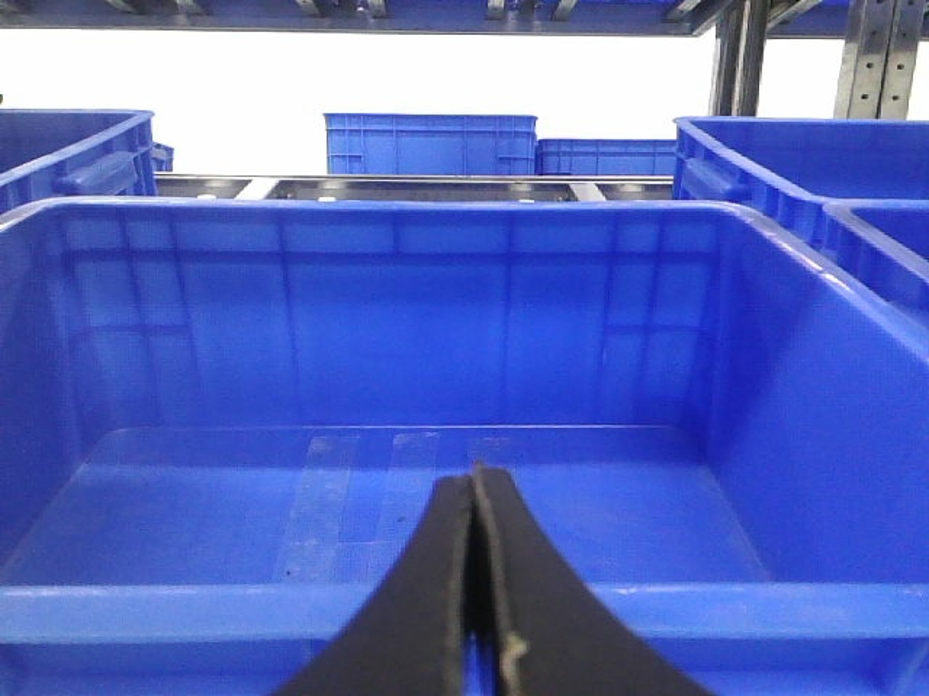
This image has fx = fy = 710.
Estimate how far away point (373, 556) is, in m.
0.378
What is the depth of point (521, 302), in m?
0.440
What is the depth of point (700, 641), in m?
0.163
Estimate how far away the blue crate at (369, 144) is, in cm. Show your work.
True span ≈ 36.7 cm
Edge pixels: (326, 143), (534, 146)
Span in the image = sqrt((534 - 326)^2 + (146 - 143)^2) = 208 px
Distance = focal length * true span / span in the image = 710 * 36.7 / 208 = 125.3 cm
